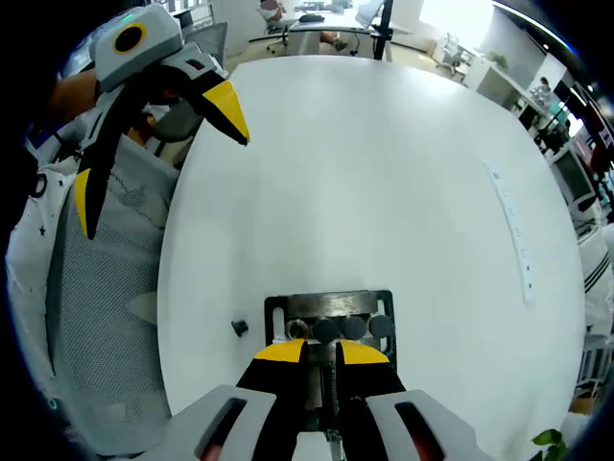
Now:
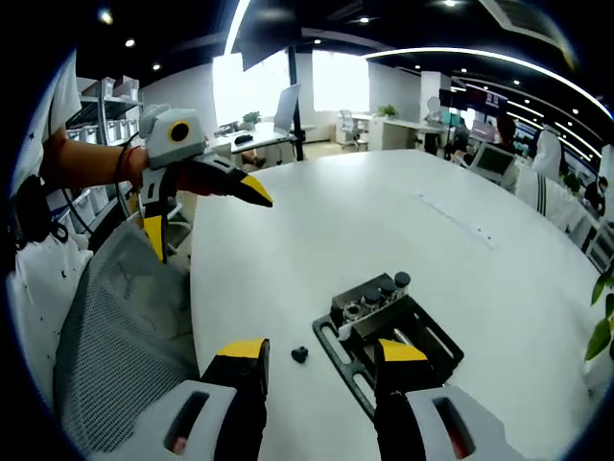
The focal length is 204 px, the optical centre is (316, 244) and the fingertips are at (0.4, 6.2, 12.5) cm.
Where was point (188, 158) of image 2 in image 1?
[153, 64]
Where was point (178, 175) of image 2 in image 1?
[140, 87]
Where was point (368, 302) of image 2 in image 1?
[317, 335]
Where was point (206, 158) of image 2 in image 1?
[179, 59]
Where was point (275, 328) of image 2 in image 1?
[229, 288]
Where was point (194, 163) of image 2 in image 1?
[160, 68]
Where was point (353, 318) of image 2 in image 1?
[291, 339]
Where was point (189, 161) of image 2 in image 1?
[155, 67]
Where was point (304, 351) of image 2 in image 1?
[244, 327]
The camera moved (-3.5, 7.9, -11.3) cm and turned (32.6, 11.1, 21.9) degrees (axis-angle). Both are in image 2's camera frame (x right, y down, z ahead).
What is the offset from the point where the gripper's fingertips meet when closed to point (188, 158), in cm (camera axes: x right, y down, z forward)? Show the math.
Same point in image 1: (153, 64)
Lens distortion: too large to triangulate
Depth by eye ≈ 20.8 cm
Right of the camera ≈ -16.5 cm
Down from the camera ≈ -11.0 cm
From the fingertips = (right, down, depth) − fingertips = (-16.5, -11.0, 20.8) − (0.4, 6.2, 12.5) = (-16.9, -17.2, 8.3) cm
Would the fingertips close on that exact spot? no
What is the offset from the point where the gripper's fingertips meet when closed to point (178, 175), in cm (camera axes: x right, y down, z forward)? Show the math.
Same point in image 1: (140, 87)
Lens distortion: too large to triangulate
Depth by eye ≈ 21.5 cm
Right of the camera ≈ -18.3 cm
Down from the camera ≈ -9.2 cm
From the fingertips = (right, down, depth) − fingertips = (-18.3, -9.2, 21.5) − (0.4, 6.2, 12.5) = (-18.7, -15.4, 9.0) cm
Would the fingertips close on that exact spot? no
